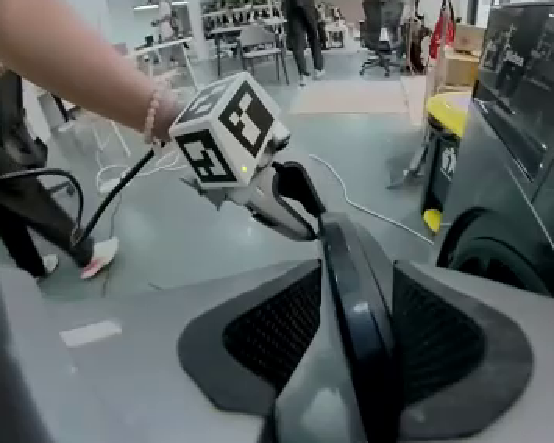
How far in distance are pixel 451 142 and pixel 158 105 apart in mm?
702

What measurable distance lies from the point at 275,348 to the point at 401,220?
3.296 feet

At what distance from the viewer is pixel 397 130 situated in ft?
4.644

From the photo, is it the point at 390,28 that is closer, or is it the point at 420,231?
the point at 420,231

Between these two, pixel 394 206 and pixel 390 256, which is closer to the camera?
pixel 390 256

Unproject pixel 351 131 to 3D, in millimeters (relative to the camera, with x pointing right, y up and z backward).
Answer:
(511, 623, -1517)

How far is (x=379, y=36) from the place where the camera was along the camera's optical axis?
6.552 ft

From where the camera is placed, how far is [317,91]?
2209mm

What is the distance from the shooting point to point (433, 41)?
174.1 centimetres

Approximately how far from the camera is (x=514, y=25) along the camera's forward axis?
3.26 inches

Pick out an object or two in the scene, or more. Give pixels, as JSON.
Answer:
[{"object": "door", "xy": [350, 301]}]

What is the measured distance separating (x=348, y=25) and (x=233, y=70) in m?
2.469

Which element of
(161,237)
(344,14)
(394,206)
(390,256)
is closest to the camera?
(390,256)

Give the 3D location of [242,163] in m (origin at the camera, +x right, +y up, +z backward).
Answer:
(-0.029, 0.047, -0.197)

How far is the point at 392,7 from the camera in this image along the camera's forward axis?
1.700 meters

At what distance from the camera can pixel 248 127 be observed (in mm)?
196

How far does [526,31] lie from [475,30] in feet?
4.311

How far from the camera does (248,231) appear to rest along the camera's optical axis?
111.7 centimetres
